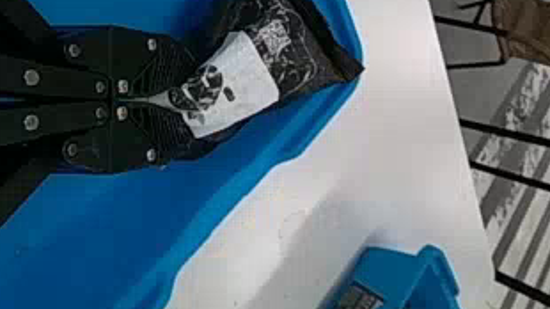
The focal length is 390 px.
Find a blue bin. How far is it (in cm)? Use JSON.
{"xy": [398, 283], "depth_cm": 34.5}
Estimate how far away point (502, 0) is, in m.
1.367
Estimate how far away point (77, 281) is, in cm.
17.7
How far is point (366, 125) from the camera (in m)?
0.375
